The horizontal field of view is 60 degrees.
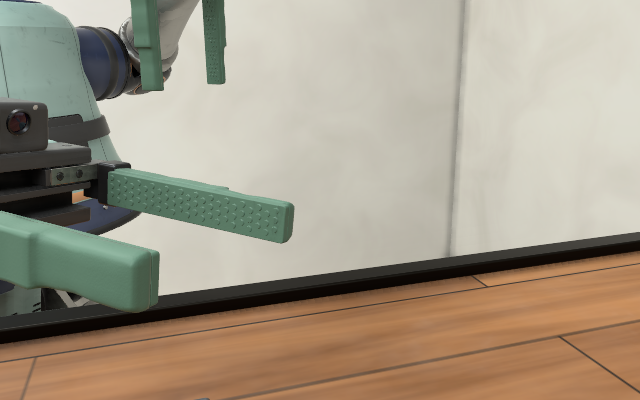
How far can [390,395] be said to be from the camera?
413 millimetres

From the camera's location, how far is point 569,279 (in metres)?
0.614

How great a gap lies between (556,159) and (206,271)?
143.1 centimetres

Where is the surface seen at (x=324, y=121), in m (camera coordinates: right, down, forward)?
(0.019, -0.329, 2.302)

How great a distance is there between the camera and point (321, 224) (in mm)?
2420

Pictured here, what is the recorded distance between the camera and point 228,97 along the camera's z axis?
7.081 ft

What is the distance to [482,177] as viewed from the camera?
2346mm

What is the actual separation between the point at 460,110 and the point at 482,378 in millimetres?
2161

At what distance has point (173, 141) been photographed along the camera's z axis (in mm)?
2138

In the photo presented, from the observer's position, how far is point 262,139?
2.242 metres

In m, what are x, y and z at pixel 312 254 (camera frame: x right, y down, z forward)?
(-0.033, 0.242, 2.445)

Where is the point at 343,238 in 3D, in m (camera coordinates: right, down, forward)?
(0.106, 0.173, 2.471)

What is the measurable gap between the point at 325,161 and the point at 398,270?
1764 mm

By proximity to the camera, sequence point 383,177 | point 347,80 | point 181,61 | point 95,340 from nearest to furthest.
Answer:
point 95,340
point 181,61
point 347,80
point 383,177

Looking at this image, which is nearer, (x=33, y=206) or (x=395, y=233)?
(x=33, y=206)

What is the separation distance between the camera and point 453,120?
2484 mm

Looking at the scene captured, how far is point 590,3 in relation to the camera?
67.11 inches

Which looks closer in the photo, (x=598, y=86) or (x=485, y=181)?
(x=598, y=86)

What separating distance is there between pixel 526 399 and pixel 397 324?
140 mm

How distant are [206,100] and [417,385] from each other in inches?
73.38

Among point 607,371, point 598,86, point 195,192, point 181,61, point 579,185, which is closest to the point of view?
point 195,192

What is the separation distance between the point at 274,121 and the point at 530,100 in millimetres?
982

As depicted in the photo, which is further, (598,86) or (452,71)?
(452,71)
